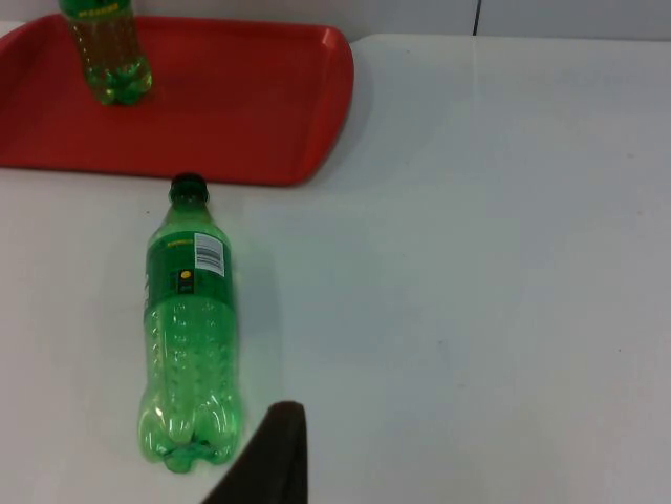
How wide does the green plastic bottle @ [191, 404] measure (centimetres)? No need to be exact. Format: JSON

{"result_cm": 6}

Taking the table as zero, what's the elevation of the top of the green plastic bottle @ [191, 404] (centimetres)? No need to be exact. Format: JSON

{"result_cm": 6}

